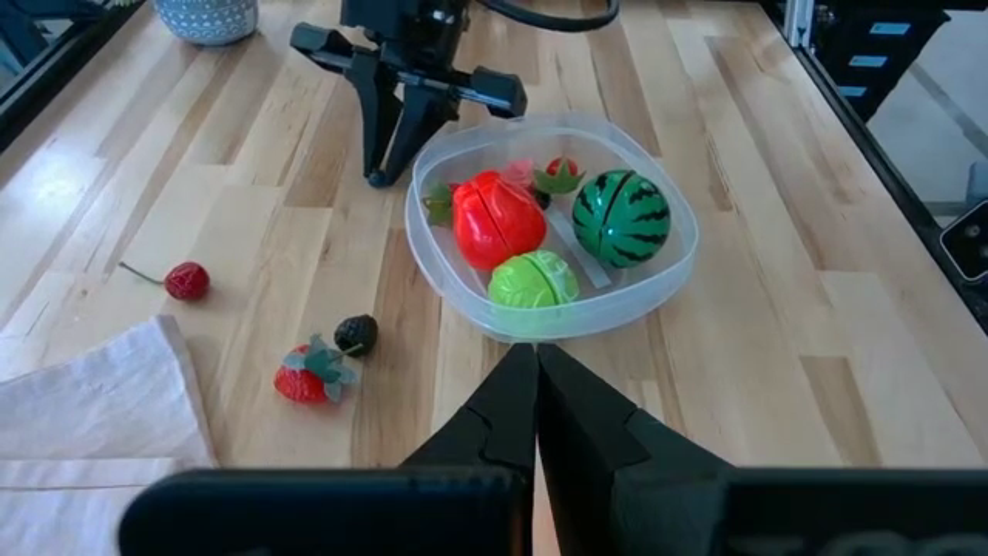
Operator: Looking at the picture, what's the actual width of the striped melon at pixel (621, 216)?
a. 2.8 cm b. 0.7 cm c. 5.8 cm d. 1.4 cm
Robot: c
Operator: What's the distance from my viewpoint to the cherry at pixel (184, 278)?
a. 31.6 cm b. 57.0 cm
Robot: a
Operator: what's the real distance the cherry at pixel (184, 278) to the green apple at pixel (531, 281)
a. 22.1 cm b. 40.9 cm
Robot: a
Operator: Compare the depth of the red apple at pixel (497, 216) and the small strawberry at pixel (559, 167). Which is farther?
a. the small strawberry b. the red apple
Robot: a
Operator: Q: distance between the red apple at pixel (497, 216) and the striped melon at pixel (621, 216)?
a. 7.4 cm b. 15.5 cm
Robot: a
